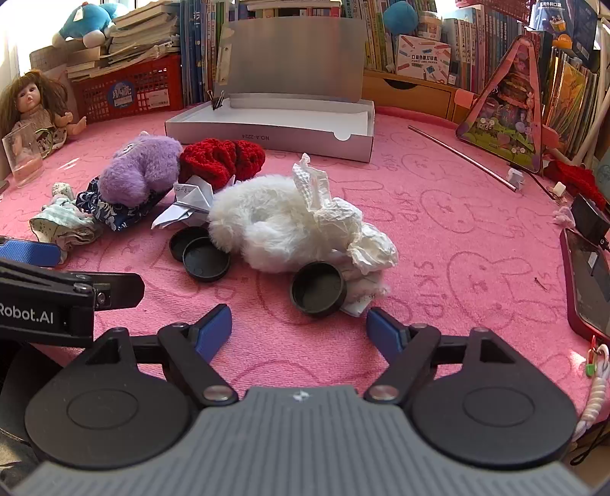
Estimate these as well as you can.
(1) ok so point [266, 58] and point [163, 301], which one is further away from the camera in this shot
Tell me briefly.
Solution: Point [266, 58] is deeper.
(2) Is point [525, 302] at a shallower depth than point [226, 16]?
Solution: Yes.
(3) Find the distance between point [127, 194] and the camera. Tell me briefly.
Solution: Approximately 0.193 m.
